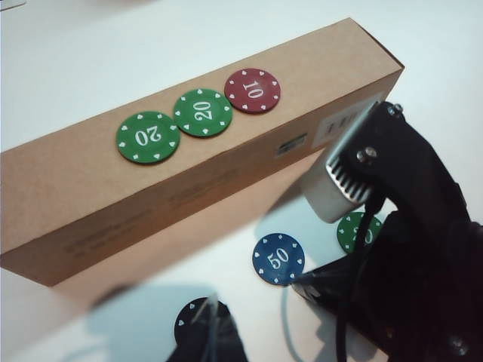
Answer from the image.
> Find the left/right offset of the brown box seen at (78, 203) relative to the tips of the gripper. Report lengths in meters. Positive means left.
+0.088
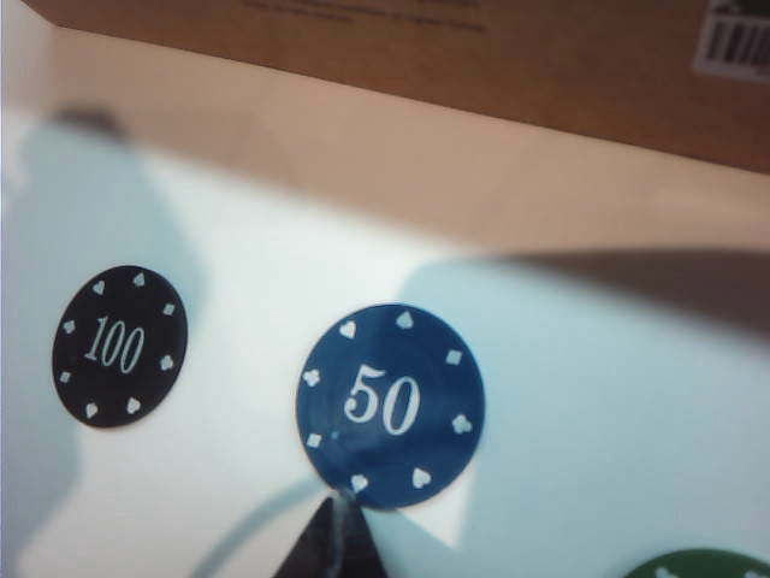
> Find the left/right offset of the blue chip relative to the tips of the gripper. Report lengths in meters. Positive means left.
-0.008
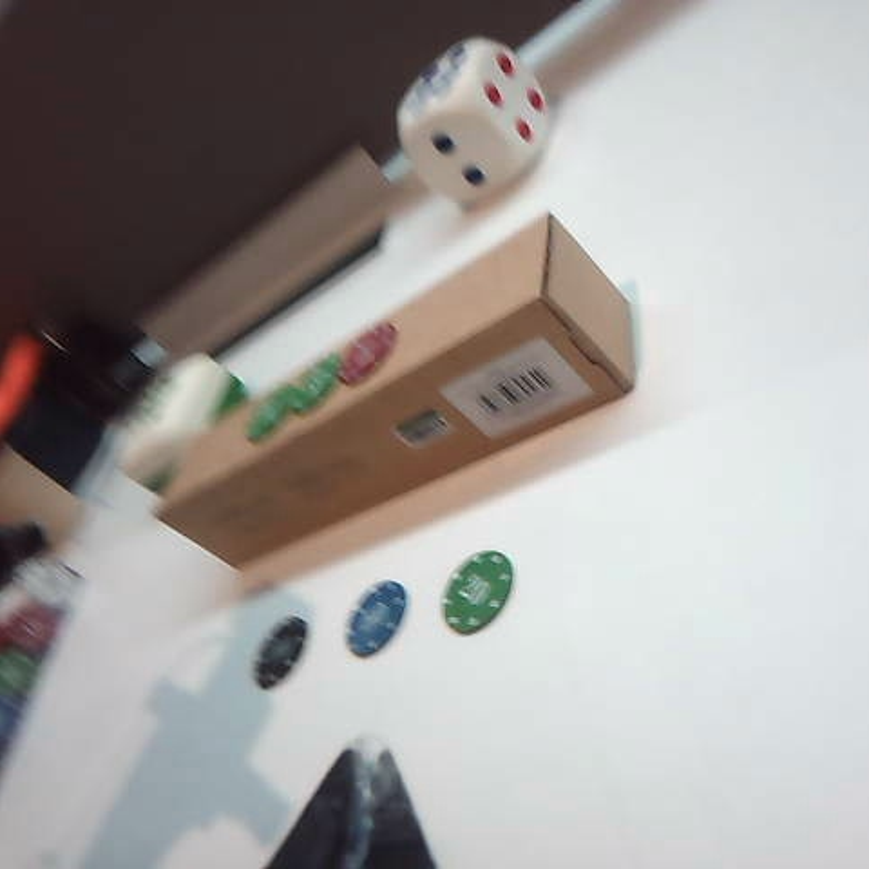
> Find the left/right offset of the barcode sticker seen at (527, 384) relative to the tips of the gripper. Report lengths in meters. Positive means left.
-0.042
